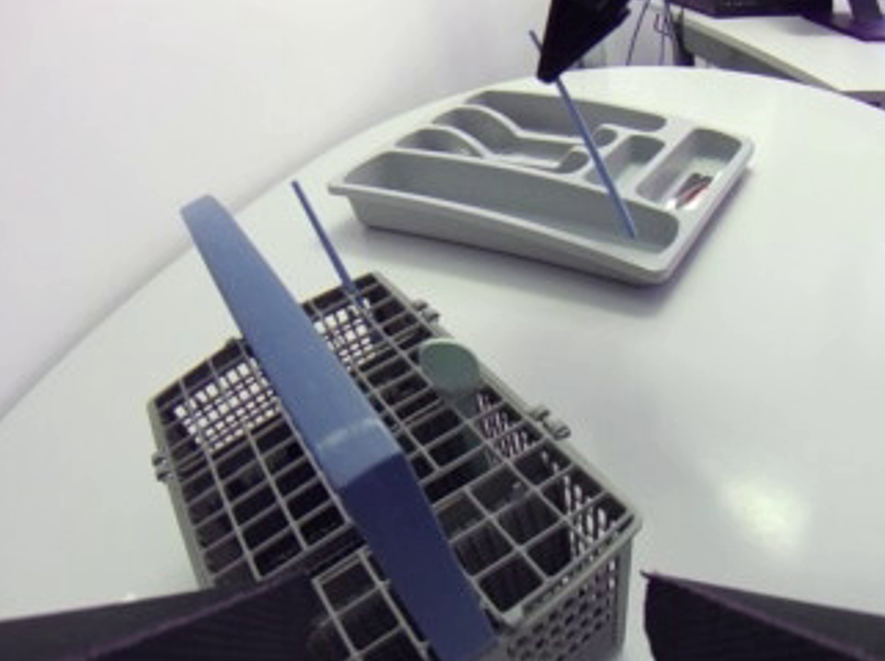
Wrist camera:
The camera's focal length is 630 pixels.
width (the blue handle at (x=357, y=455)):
16 mm.
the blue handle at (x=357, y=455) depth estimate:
128 mm.
